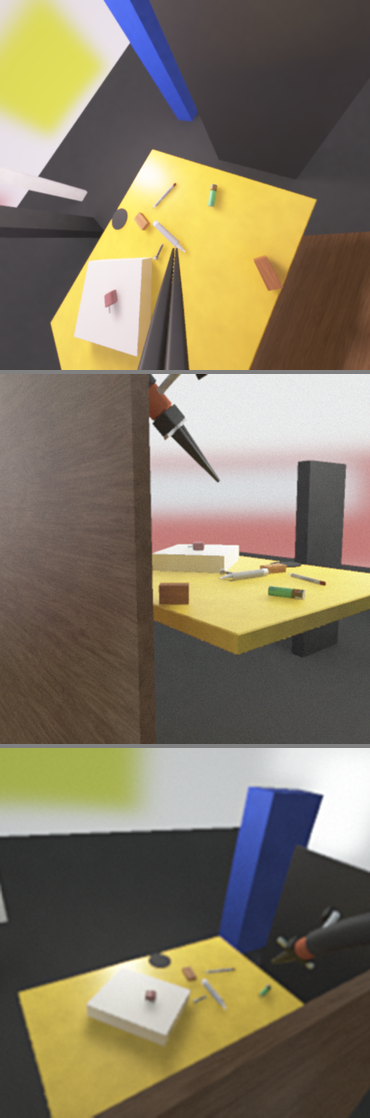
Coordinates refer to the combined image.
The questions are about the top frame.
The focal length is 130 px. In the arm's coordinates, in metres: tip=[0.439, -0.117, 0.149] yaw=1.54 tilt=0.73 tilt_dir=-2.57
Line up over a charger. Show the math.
Charger: pixel (110, 299)
Going straight down, the gripper lands at: (215, 243)
Offset right in the picture: about -0.276 m
Offset up in the picture: about -0.136 m
Picture right, in the arm's axes = (cos(yaw), sin(yaw)) = (cos(1.54), sin(1.54)) = (0.031, 1.000)
Picture up, in the arm's axes = (-sin(yaw), cos(yaw)) = (-1.000, 0.031)
Move = offset right * picture right + offset up * picture up = -0.276 * (0.031, 1.000) + (-0.136) * (-1.000, 0.031) = (0.127, -0.280) m
New position = tip + move = (0.439, -0.117) + (0.127, -0.280) = (0.566, -0.397) m
Length of the move = sqrt(0.127^2 + (-0.280)^2) = 0.307 m
Lined up before moving (within 0.02 m)? 0.307 >= 0.02, so no
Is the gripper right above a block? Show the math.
Block: pixel (268, 273)
Going straight down, the gripper lands at: (215, 243)
Offset right in the picture: about 0.107 m
Offset up in the picture: about -0.051 m
Picture right, in the arm's axes = (cos(yaw), sin(yaw)) = (cos(1.54), sin(1.54)) = (0.031, 1.000)
Picture up, in the arm's axes = (-sin(yaw), cos(yaw)) = (-1.000, 0.031)
Move = offset right * picture right + offset up * picture up = 0.107 * (0.031, 1.000) + (-0.051) * (-1.000, 0.031) = (0.054, 0.105) m
New position = tip + move = (0.439, -0.117) + (0.054, 0.105) = (0.493, -0.012) m
Length of the move = sqrt(0.054^2 + 0.105^2) = 0.118 m
Lined up (within 0.02 m)? 0.118 >= 0.02, so no
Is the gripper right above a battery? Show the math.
Battery: pixel (212, 195)
Going straight down, the gripper lands at: (215, 243)
Offset right in the picture: about 0.008 m, after correcting for the viewing angle (in raw pixels, the point is left of the landing spot)
Offset up in the picture: about 0.125 m
Picture right, in the arm's axes = (cos(yaw), sin(yaw)) = (cos(1.54), sin(1.54)) = (0.031, 1.000)
Picture up, in the arm's axes = (-sin(yaw), cos(yaw)) = (-1.000, 0.031)
Move = offset right * picture right + offset up * picture up = 0.008 * (0.031, 1.000) + 0.125 * (-1.000, 0.031) = (-0.125, 0.012) m
New position = tip + move = (0.439, -0.117) + (-0.125, 0.012) = (0.314, -0.105) m
Length of the move = sqrt((-0.125)^2 + 0.012^2) = 0.126 m
Lined up (within 0.02 m)? 0.126 >= 0.02, so no
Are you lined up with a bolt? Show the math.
Bolt: pixel (158, 254)
Going straight down, the gripper lands at: (215, 243)
Offset right in the picture: about -0.172 m
Offset up in the picture: about -0.029 m
Picture right, in the arm's axes = (cos(yaw), sin(yaw)) = (cos(1.54), sin(1.54)) = (0.031, 1.000)
Picture up, in the arm's axes = (-sin(yaw), cos(yaw)) = (-1.000, 0.031)
Move = offset right * picture right + offset up * picture up = -0.172 * (0.031, 1.000) + (-0.029) * (-1.000, 0.031) = (0.024, -0.173) m
New position = tip + move = (0.439, -0.117) + (0.024, -0.173) = (0.463, -0.290) m
Length of the move = sqrt(0.024^2 + (-0.173)^2) = 0.175 m
Lined up (within 0.02 m)? 0.175 >= 0.02, so no
